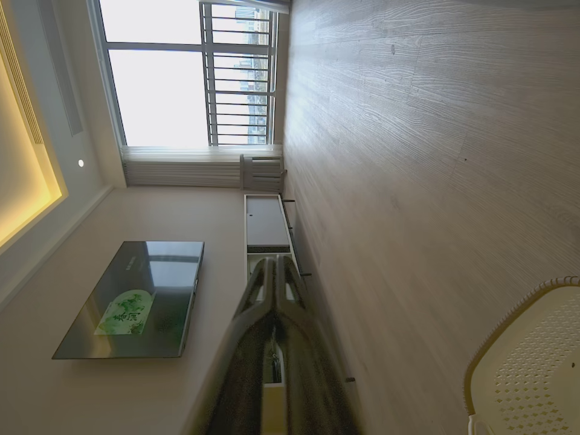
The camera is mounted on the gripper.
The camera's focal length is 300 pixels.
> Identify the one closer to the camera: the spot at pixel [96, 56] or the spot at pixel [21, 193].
spot at pixel [21, 193]
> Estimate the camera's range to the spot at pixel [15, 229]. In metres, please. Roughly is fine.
2.4
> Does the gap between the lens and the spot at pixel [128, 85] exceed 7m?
Nope.
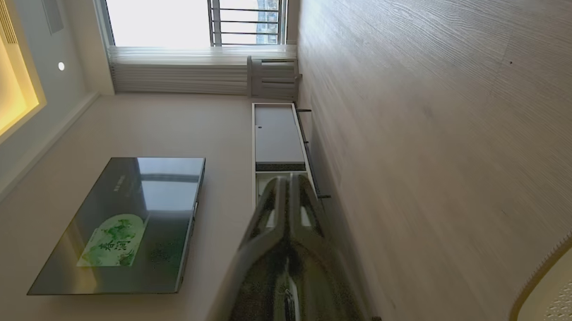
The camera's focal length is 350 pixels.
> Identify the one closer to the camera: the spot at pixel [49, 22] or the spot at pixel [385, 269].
spot at pixel [385, 269]
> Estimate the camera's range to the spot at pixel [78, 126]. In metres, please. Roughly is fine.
3.3
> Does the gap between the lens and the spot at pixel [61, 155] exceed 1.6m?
Yep.
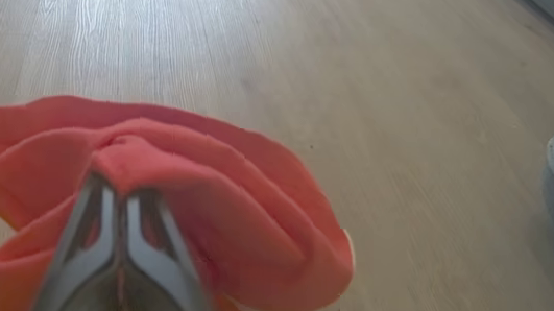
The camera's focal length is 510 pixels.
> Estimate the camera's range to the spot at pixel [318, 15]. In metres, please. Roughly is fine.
1.2
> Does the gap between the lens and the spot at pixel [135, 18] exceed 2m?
Nope.
